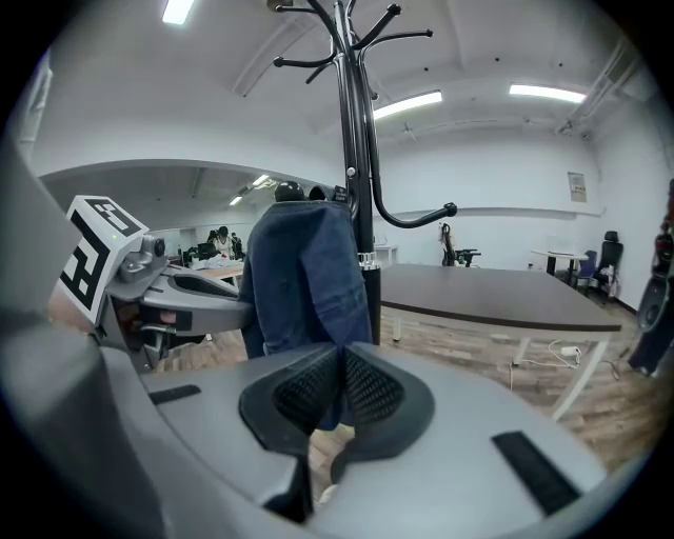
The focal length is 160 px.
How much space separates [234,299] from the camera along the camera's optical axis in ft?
0.42

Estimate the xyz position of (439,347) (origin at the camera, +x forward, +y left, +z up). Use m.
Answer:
(1.264, -0.951, -0.794)

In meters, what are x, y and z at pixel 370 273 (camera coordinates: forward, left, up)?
(0.217, -0.042, -0.011)

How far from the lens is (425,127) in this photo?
7.702ft

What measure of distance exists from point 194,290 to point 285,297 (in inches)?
4.16

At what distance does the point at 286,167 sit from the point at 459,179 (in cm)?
336.2

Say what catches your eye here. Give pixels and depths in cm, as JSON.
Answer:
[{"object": "cloth", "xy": [300, 279], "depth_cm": 11.4}]

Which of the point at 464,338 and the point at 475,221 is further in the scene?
the point at 475,221

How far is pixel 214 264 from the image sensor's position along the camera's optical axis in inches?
78.91

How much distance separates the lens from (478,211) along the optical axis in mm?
2466

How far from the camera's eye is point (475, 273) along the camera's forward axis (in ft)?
2.73

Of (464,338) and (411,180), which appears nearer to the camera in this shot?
(464,338)

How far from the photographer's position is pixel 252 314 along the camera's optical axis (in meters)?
0.13

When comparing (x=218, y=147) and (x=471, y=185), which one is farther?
(x=471, y=185)

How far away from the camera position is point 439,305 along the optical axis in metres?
0.51

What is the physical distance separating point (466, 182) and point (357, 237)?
12.160ft

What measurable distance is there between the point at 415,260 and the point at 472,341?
2.50 m

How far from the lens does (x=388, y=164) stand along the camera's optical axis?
333.0 centimetres
